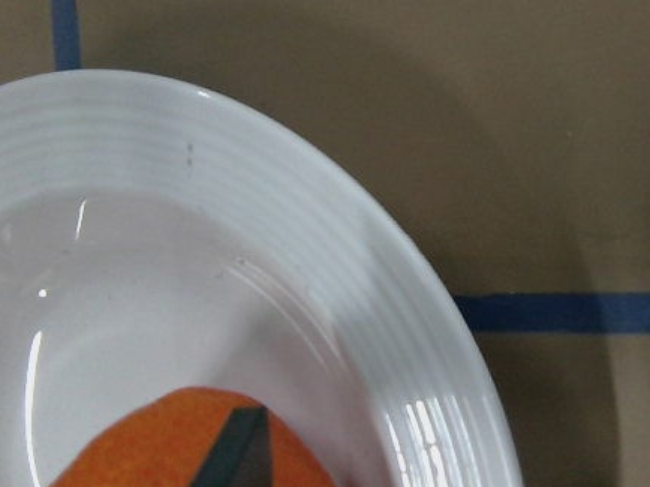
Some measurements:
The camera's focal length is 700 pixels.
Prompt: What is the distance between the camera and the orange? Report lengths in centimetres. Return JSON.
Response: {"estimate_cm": 15.8}

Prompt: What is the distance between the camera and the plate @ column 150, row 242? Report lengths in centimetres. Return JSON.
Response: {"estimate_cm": 18.3}

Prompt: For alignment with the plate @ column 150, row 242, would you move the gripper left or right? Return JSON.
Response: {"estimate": "left"}

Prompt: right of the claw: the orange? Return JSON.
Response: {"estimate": false}

